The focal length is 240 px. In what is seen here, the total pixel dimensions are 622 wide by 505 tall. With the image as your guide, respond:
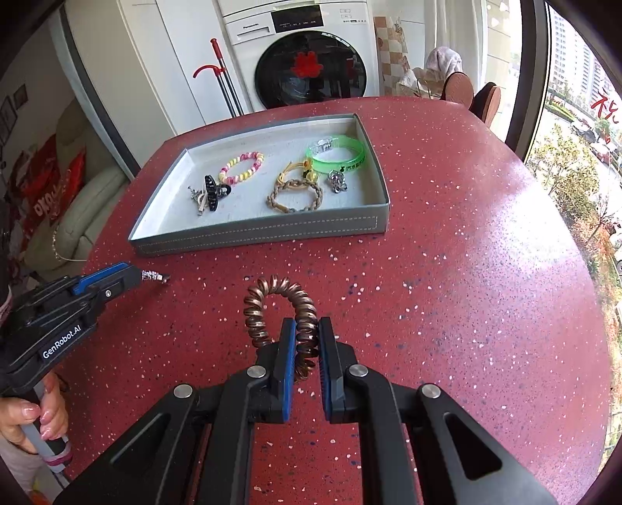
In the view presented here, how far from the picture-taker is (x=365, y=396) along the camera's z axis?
6.4 cm

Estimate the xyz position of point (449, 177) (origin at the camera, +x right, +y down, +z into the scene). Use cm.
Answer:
(17.9, -10.9, 24.2)

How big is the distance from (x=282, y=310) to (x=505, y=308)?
0.195m

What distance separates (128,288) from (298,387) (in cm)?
15.5

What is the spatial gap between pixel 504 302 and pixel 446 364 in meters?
0.081

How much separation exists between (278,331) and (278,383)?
0.374 ft

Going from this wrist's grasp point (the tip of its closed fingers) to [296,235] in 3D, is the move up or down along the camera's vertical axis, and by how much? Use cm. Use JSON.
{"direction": "up", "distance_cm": 6.4}

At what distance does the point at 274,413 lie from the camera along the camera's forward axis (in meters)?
0.061

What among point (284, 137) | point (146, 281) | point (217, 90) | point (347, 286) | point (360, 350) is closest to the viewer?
point (360, 350)

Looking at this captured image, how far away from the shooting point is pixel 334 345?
0.088 m

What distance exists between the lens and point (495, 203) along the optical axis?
0.684 feet

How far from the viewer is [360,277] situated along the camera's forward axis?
7.62 inches

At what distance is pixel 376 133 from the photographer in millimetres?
319

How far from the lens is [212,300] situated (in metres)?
0.207

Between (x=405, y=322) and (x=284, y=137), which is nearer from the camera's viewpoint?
(x=405, y=322)

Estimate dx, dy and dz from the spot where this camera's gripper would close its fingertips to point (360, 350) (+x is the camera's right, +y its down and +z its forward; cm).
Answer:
(3.9, 2.5, 3.2)

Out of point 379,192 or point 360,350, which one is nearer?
point 360,350

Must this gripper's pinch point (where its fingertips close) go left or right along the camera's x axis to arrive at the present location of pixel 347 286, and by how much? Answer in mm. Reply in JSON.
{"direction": "right", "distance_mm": 34}

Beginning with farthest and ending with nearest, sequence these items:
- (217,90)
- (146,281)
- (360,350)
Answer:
1. (217,90)
2. (146,281)
3. (360,350)

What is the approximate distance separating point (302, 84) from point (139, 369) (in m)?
1.127

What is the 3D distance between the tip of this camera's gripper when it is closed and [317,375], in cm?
5.1

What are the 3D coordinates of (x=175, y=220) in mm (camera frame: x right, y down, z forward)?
(-173, -61, 283)

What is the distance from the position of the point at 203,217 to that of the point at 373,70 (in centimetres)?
105.7

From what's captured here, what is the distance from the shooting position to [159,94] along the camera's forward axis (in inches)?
23.58

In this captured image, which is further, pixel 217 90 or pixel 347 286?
pixel 217 90

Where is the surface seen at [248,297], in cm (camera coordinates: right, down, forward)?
(-3.0, 1.7, 12.5)

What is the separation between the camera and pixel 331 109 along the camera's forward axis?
39.7 centimetres
